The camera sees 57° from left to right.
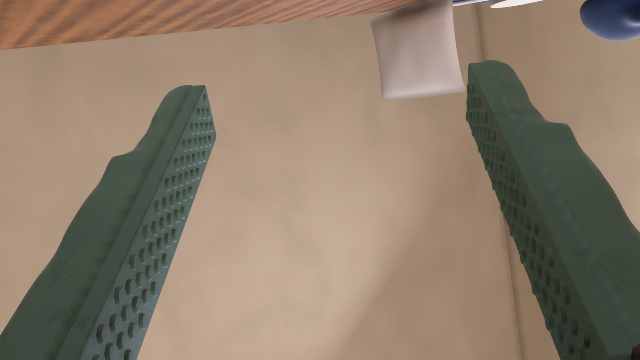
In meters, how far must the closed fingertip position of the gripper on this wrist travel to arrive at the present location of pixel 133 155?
0.060

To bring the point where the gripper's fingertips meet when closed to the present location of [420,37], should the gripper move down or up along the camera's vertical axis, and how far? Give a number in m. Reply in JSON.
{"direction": "up", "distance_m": 0.280}

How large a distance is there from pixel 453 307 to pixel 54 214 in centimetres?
205.8

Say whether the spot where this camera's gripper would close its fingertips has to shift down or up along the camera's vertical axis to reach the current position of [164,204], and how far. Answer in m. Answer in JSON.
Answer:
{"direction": "down", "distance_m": 0.027}

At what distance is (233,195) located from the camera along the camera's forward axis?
2.518m

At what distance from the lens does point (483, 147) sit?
14.3 cm

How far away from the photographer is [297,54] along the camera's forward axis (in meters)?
2.656

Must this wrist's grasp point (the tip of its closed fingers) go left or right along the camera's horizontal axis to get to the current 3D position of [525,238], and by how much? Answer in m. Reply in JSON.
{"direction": "right", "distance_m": 0.033}

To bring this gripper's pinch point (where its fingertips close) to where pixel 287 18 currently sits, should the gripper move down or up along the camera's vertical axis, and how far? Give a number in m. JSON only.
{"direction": "up", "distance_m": 0.292}

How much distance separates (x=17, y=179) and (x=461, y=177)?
2.136 metres

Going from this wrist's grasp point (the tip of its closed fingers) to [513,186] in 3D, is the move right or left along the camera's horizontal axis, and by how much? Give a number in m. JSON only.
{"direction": "right", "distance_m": 0.034}

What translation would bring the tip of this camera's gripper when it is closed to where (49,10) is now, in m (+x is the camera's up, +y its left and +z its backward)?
(0.182, 0.331, -0.552)

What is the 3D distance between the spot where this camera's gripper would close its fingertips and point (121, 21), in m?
0.799

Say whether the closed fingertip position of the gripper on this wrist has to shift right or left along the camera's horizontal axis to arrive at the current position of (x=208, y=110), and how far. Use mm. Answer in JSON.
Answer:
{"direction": "left", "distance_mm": 35}

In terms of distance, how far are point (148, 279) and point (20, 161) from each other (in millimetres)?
2229

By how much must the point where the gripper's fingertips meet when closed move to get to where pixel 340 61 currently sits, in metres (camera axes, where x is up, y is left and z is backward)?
(0.530, -0.091, -2.610)

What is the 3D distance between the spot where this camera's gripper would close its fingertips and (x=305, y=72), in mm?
2557

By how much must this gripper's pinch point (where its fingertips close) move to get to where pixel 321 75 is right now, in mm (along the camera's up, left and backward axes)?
(456, -2, -2558)

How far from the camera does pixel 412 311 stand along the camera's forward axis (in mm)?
3056

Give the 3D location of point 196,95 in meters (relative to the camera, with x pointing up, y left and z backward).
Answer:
(0.022, 0.033, -0.158)
